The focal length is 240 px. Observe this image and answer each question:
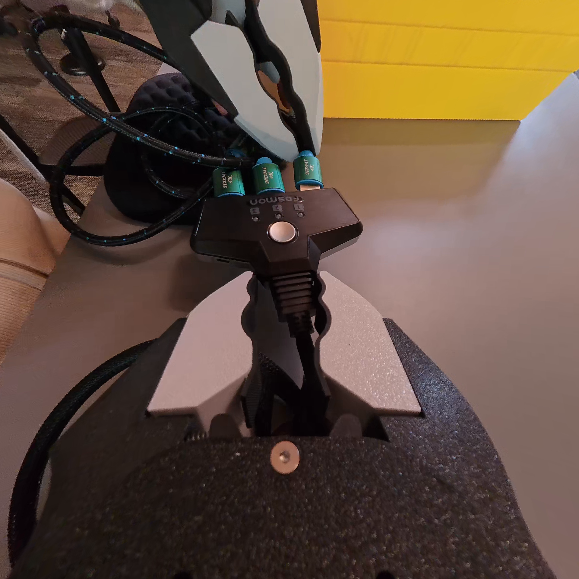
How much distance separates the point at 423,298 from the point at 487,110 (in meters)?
0.259

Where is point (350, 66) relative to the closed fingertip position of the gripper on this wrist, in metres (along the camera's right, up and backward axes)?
(0.057, 0.194, -0.076)

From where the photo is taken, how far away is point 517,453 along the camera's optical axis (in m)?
0.139

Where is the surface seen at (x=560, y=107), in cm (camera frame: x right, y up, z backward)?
(35.0, 23.5, -31.4)

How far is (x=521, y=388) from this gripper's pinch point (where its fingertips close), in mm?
166

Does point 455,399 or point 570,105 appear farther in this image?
point 570,105

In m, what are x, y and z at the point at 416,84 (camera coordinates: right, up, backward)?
(0.125, 0.202, -0.239)

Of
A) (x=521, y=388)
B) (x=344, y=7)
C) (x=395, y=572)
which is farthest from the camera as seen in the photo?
(x=344, y=7)

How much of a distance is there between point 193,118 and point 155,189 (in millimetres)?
73

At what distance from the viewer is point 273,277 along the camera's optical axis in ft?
0.415

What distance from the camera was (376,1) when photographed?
0.182m

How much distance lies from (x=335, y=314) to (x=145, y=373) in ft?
0.219

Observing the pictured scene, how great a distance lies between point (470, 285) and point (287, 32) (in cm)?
20.7

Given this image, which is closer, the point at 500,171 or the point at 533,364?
the point at 533,364

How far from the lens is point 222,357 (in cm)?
7.6

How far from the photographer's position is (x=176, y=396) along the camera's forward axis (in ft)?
0.214

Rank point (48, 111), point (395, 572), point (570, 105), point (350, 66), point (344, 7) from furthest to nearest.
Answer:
point (48, 111) > point (570, 105) > point (350, 66) > point (344, 7) > point (395, 572)

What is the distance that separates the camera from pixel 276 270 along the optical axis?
125 mm

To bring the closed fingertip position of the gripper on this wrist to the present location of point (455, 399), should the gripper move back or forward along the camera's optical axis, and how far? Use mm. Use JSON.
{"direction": "back", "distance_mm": 79}

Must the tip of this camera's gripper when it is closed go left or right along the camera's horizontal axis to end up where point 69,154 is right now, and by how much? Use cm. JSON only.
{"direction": "left", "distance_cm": 16.5}

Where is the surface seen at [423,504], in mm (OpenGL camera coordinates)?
(24, -39, -44)

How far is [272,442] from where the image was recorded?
5.2 centimetres

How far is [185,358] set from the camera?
3.00 inches

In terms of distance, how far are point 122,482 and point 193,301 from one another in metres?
0.124

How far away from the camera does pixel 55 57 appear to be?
1.549 metres

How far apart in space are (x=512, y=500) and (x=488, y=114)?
380mm

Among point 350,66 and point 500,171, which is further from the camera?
point 500,171
